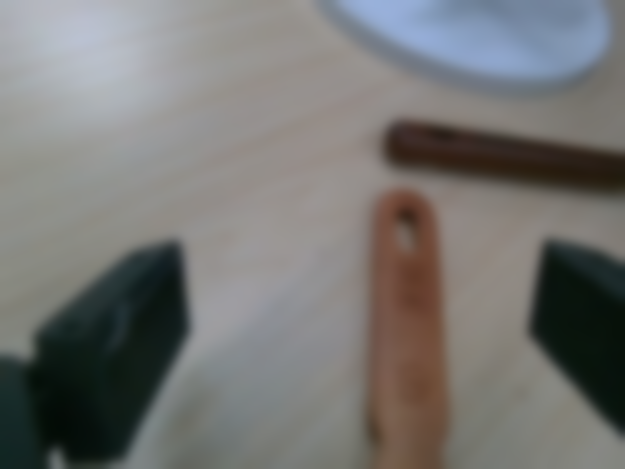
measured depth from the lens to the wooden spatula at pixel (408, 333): 144 mm
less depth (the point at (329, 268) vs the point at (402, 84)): The point at (329, 268)
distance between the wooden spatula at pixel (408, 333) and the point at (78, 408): 105 mm
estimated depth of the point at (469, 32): 241 mm
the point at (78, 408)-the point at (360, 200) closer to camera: The point at (78, 408)
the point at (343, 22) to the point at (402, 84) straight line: 49 mm
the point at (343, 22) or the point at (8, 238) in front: The point at (8, 238)
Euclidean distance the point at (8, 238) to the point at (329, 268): 111 mm
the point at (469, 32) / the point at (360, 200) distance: 136 mm
